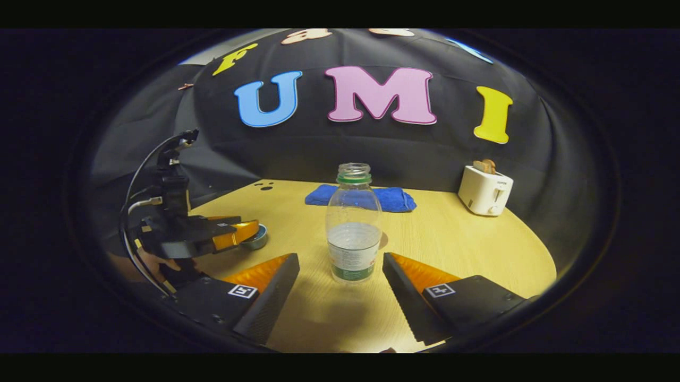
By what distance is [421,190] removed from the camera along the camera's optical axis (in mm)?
683

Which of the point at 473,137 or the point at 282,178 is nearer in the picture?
the point at 473,137

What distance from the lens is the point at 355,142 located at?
23.76 inches

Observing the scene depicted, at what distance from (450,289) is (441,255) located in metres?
0.31

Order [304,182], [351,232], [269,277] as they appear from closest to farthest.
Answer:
[269,277]
[351,232]
[304,182]

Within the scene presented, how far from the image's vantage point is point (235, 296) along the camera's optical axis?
6.4cm

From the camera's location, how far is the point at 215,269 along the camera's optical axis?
0.882ft

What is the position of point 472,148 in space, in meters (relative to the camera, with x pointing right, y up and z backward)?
(0.517, 0.210, -0.497)

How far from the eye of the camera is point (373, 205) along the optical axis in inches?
7.55

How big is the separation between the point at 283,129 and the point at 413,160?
528mm

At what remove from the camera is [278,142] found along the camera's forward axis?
0.64 m

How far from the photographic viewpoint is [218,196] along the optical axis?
2.394ft

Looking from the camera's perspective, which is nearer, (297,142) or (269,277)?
(269,277)

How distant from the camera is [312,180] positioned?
0.77m

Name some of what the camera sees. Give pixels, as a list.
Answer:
- water bottle (354, 223)

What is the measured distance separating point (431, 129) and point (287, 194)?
24.66 inches

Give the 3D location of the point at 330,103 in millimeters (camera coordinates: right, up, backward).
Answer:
(-37, 368, -521)

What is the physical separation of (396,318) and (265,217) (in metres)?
0.48
